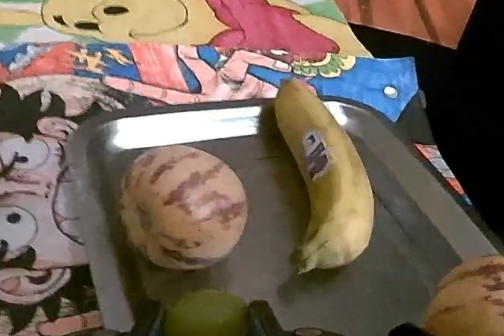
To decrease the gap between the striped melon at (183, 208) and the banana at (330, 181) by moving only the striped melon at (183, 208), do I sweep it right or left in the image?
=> right
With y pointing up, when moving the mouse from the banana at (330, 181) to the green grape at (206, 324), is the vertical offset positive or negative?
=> negative
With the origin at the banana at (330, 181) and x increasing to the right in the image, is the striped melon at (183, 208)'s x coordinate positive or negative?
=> negative
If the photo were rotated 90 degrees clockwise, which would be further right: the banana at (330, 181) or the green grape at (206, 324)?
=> the banana
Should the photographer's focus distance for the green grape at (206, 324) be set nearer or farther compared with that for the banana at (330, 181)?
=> nearer
